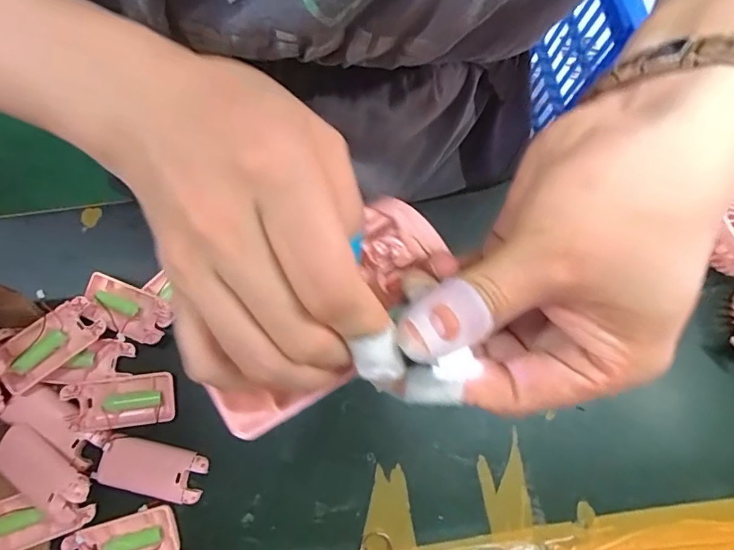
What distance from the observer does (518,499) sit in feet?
1.436

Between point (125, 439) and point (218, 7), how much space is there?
0.370 m

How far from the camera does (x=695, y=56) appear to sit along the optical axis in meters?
0.159

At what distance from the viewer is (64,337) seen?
0.404 m

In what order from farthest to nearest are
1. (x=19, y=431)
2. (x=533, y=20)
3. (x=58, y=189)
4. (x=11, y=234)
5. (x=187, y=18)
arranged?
(x=58, y=189) → (x=11, y=234) → (x=19, y=431) → (x=533, y=20) → (x=187, y=18)

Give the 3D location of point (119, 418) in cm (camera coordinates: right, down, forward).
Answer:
(-22.5, 13.0, 40.8)

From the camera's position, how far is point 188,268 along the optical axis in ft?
0.467

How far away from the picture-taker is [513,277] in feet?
0.489

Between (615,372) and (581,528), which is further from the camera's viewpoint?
(581,528)

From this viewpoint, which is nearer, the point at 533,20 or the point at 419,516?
the point at 533,20

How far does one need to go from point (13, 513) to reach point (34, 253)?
0.228 m

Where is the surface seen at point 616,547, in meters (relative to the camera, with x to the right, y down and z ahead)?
(0.214, 0.236, 0.428)

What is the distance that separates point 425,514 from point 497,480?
0.236 ft

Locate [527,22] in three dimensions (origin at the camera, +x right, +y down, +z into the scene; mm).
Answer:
(77, -122, 235)

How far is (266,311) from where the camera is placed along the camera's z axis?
0.464ft

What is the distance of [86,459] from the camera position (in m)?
0.407

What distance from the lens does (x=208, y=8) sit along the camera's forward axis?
0.673 feet

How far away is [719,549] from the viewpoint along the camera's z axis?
428mm

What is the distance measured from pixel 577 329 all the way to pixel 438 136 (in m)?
0.230

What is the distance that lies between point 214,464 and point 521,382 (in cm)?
34.8

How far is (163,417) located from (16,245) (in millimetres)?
216

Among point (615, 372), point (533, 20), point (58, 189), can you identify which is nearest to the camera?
point (615, 372)

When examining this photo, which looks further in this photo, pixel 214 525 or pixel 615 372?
pixel 214 525
